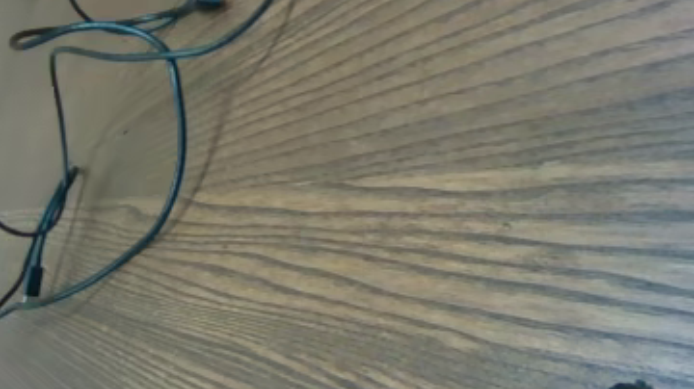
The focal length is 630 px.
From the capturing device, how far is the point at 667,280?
15.0cm

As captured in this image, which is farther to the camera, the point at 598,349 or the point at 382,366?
the point at 382,366

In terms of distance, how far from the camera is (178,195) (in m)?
0.354

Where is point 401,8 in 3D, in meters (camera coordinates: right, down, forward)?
(0.022, -0.076, 0.257)

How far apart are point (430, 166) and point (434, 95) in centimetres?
2.8

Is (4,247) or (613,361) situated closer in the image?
(613,361)

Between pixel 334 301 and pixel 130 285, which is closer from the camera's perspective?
pixel 334 301

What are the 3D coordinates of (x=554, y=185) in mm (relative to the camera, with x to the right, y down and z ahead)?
(58, -3, 180)

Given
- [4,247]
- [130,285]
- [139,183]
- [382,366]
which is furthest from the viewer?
[4,247]

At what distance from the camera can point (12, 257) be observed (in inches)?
22.97

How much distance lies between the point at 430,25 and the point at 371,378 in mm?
131

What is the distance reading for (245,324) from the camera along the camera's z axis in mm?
266

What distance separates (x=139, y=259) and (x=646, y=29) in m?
0.290

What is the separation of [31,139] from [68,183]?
21.0cm

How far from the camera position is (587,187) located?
173 millimetres

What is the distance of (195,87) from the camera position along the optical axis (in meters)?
0.386

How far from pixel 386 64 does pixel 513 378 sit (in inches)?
5.25

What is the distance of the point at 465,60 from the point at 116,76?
38.4cm

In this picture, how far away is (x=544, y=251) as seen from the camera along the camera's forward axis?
6.91 inches

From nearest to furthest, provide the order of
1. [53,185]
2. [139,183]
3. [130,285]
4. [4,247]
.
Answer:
1. [130,285]
2. [139,183]
3. [53,185]
4. [4,247]

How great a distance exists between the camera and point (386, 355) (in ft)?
0.670

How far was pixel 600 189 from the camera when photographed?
170 mm

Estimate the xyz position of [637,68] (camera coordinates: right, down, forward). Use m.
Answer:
(0.077, -0.034, 0.173)
